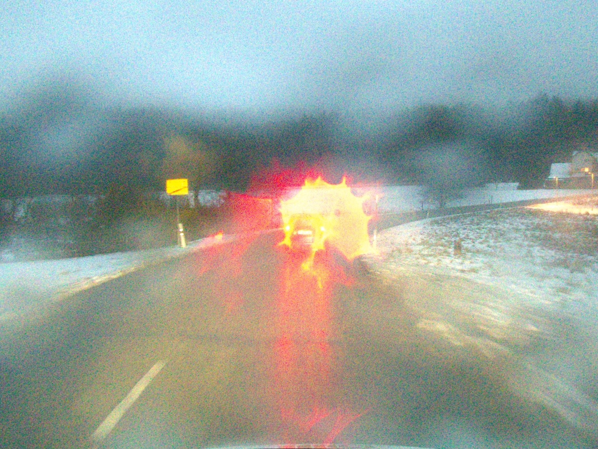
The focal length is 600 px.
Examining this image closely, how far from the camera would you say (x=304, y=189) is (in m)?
21.8

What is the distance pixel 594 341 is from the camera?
802 cm

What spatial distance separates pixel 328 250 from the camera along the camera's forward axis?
70.9ft

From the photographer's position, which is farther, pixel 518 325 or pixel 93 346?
pixel 518 325

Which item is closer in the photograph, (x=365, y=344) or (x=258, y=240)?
(x=365, y=344)

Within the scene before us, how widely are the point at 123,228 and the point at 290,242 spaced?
18.3 meters

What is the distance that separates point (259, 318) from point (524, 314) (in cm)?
445

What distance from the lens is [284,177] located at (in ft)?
165

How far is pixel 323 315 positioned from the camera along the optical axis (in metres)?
9.73

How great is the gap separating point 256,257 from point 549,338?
13.9m

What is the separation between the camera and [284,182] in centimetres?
5023

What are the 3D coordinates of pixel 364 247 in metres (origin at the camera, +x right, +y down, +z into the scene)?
(2.57, 0.85, 23.83)

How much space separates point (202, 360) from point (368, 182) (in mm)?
18035

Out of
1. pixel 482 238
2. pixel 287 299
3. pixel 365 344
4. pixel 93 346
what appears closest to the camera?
pixel 93 346

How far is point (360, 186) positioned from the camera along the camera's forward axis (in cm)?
2422

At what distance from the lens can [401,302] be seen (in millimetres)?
11557

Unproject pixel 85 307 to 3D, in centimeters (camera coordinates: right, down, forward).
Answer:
(-356, 131, 1005)

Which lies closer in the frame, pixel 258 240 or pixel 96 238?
pixel 258 240

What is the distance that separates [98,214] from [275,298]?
89.6 feet

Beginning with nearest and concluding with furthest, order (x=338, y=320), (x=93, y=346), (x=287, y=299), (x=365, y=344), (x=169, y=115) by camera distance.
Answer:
(x=93, y=346) < (x=365, y=344) < (x=338, y=320) < (x=287, y=299) < (x=169, y=115)

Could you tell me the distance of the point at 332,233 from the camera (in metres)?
21.6

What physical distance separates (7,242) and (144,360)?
3038 cm

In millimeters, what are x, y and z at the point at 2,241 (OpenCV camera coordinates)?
(-16390, 920, 33270)
